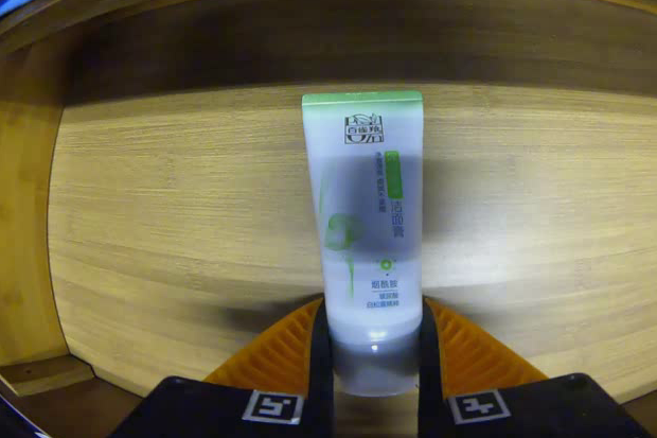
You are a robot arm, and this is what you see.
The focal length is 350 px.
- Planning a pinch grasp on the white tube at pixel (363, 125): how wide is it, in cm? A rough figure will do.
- 3 cm
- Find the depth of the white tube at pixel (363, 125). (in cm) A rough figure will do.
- 10 cm
